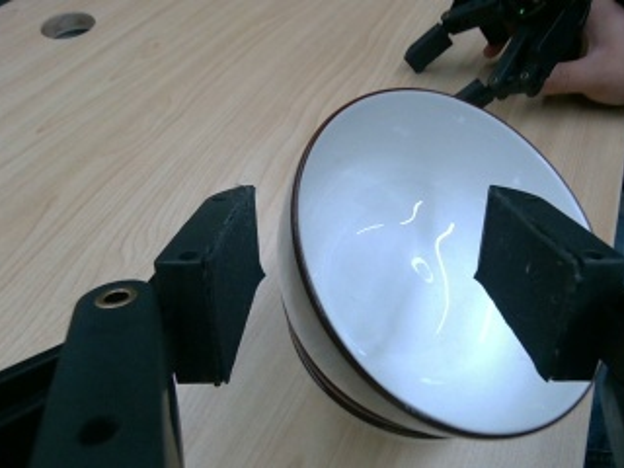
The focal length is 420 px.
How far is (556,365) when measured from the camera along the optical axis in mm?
78

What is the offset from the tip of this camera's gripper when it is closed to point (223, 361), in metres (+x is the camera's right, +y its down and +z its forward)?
(-0.031, 0.030, -0.022)

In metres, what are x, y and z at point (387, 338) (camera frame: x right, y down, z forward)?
(0.027, 0.038, 0.151)

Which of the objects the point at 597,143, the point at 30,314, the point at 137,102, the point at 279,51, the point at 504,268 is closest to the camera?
the point at 504,268

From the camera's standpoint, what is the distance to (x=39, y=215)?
0.974ft

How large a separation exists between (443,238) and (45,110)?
0.345 meters

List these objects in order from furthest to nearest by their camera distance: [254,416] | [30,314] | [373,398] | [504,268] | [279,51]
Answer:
[279,51]
[30,314]
[254,416]
[373,398]
[504,268]

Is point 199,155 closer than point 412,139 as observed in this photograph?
No

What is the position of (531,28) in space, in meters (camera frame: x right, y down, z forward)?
(0.158, -0.149, 0.292)

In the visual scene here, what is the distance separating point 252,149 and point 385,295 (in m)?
0.204

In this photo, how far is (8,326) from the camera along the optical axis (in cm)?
25.2

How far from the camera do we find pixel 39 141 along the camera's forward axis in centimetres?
33.9

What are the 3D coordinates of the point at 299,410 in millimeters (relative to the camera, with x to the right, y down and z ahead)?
(-6, 90, 217)

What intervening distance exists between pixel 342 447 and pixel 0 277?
0.743 ft

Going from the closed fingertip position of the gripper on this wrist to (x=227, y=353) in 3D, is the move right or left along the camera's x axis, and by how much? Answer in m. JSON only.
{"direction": "left", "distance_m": 0.030}

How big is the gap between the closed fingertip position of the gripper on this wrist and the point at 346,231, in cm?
5.9

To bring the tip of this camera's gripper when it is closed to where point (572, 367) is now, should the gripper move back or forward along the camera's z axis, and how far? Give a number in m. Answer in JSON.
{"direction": "back", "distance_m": 0.029}

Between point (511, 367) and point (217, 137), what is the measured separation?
27.0 centimetres

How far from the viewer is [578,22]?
283 millimetres

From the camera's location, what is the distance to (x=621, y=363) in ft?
0.229

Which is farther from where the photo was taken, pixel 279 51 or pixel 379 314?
pixel 279 51

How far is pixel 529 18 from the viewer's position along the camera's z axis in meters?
0.294

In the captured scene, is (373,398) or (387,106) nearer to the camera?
(373,398)

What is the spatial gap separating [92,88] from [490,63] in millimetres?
357

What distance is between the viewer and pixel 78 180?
12.37 inches

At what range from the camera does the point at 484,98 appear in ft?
1.026

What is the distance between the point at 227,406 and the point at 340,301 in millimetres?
106
